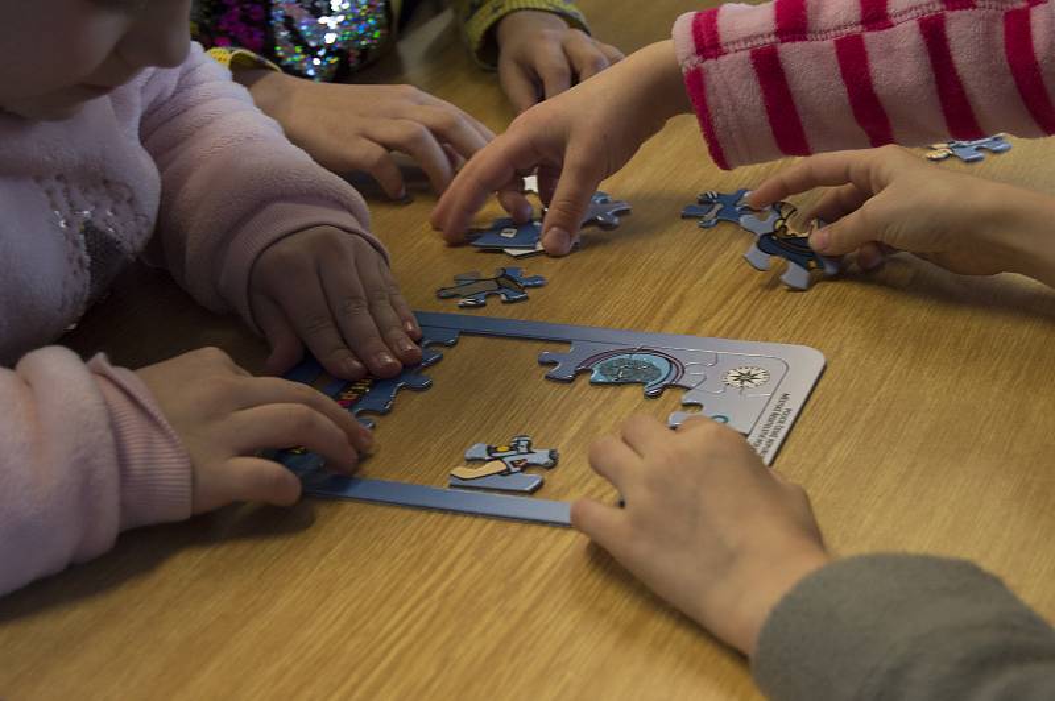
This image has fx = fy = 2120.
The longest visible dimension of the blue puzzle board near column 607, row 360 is 229 mm.
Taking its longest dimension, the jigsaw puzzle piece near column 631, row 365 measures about 75 mm.
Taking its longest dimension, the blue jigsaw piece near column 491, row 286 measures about 50 mm.
